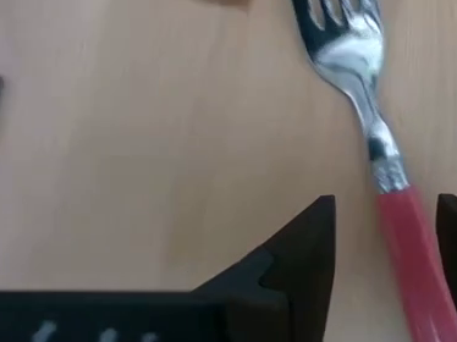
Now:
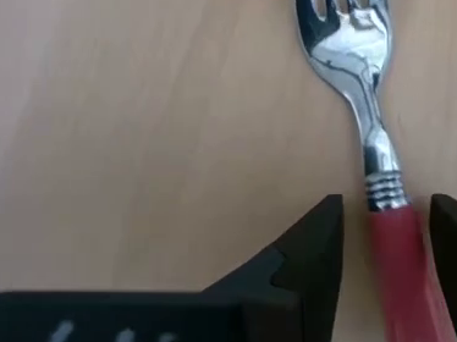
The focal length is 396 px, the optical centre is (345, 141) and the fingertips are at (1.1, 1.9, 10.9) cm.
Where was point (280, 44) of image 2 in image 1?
[285, 53]
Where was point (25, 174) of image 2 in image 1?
[78, 180]
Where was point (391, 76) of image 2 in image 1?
[387, 73]
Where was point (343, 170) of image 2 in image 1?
[350, 160]
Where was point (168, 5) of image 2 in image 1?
[184, 26]
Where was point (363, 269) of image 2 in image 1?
[374, 245]
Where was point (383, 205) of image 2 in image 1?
[387, 187]
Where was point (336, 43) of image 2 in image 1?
[336, 47]
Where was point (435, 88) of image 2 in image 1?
[428, 80]
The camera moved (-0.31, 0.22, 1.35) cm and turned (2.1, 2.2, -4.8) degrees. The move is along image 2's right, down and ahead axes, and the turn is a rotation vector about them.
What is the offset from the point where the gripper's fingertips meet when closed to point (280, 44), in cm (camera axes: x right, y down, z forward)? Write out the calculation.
In image 1: (285, 53)
Lens distortion: small
With the camera's turn undone = (285, 53) rotated by (-2.1, -2.2, 4.8) degrees = (277, 62)
Disparity in y = 62 - 44 = 18 px
Pixels from centre = 62 - 141 = -79 px
Depth = (focal length * move down - pixels from centre * move ahead) / disparity = (396 * 0.22 - (-79) * 1.35) / 18 = (87.12 - (-106.65)) / 18 = 193.77 / 18 = 10.8 cm
Right of the camera = (x - centre x) * depth / focal length = (280 - 345) * 10.8 / 396 = -1.8 cm
Down from the camera = (y - centre y) * depth / focal length = (44 - 141) * 10.8 / 396 = -2.6 cm
From the fingertips = (right, down, depth) - fingertips = (-1.8, -2.6, 10.8) - (1.1, 1.9, 10.9) = (-2.9, -4.5, -0.1) cm
Between the fingers? no
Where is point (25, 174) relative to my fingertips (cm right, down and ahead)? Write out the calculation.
In image 1: (78, 180)
Lens distortion: small
With the camera's turn undone = (78, 180) rotated by (-2.1, -2.2, 4.8) degrees = (51, 172)
Disparity in x = 51 - 25 = 26 px
Pixels from centre = 51 - 345 = -294 px
Depth = (focal length * move right - pixels from centre * move ahead) / disparity = (396 * (-0.31) - (-294) * 1.35) / 26 = (-122.76 - (-396.9)) / 26 = 274.14 / 26 = 10.5 cm
Right of the camera = (x - centre x) * depth / focal length = (25 - 345) * 10.5 / 396 = -8.5 cm
Down from the camera = (y - centre y) * depth / focal length = (174 - 141) * 10.5 / 396 = 0.9 cm
From the fingertips = (right, down, depth) - fingertips = (-8.5, 0.9, 10.5) - (1.1, 1.9, 10.9) = (-9.6, -1.0, -0.4) cm
Between the fingers? no
